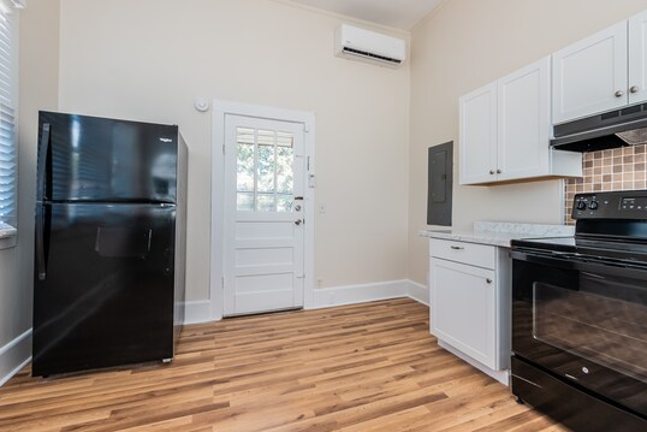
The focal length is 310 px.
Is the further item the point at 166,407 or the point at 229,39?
the point at 229,39

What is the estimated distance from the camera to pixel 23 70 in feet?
7.31

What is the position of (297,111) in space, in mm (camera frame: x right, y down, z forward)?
(-267, -1117, 3386)

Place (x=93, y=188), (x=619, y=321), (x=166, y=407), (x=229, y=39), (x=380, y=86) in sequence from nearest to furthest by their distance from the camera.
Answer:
(x=619, y=321) < (x=166, y=407) < (x=93, y=188) < (x=229, y=39) < (x=380, y=86)

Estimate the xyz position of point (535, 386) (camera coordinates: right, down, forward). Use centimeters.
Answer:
(113, 91, 162)

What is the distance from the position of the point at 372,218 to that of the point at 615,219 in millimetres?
2316

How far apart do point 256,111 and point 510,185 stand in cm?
246

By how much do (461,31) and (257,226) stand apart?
2.82 meters

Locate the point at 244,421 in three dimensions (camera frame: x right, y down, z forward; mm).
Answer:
(-396, 1046, 1608)

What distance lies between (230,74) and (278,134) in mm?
727

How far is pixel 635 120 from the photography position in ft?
4.71

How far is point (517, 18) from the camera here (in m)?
2.51

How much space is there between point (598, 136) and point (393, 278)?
2.57 m

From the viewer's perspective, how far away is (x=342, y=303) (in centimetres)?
355

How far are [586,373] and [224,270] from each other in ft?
9.16

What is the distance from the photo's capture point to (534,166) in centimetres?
200

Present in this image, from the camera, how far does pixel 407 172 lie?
3876mm

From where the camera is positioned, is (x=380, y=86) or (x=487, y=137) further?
(x=380, y=86)

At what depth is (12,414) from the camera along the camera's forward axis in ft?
5.50

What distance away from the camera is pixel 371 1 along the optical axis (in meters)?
3.30

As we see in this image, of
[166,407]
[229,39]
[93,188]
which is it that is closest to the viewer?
[166,407]

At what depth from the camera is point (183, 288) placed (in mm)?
2784

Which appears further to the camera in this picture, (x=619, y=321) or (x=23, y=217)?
(x=23, y=217)
